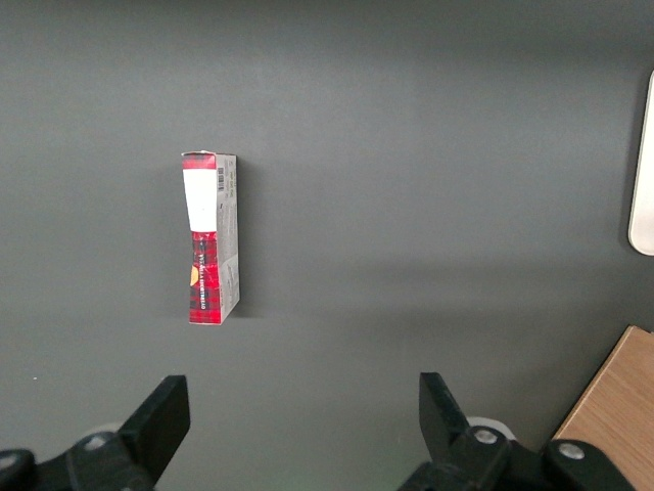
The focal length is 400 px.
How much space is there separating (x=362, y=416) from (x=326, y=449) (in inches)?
3.19

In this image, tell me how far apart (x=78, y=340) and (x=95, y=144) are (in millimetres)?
286

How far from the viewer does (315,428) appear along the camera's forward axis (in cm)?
62.1

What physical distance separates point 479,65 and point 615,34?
0.174 m

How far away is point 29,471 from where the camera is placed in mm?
90

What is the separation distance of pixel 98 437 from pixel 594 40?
0.644 m

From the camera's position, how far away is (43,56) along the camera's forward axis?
501 millimetres

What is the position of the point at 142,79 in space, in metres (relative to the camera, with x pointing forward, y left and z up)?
(0.506, 0.241, 0.221)

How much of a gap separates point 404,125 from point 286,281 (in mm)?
267

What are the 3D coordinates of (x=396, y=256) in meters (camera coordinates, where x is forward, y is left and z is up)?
(0.560, -0.095, -0.008)

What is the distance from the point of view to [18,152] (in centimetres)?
52.5

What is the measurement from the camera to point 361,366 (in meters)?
0.597

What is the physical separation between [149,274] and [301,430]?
33.2 cm

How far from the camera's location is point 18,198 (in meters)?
0.537

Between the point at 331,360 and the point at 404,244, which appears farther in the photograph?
the point at 331,360

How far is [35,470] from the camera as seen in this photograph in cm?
9.2

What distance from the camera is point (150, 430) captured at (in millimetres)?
110

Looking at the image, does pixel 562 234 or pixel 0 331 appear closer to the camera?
pixel 0 331

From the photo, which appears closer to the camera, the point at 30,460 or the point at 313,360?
the point at 30,460

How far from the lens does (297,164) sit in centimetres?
53.1

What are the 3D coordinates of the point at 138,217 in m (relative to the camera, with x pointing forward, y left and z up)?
(0.543, 0.263, 0.046)

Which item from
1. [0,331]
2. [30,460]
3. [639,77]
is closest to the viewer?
[30,460]

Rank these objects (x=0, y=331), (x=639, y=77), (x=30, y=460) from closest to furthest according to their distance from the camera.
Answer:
(x=30, y=460)
(x=0, y=331)
(x=639, y=77)
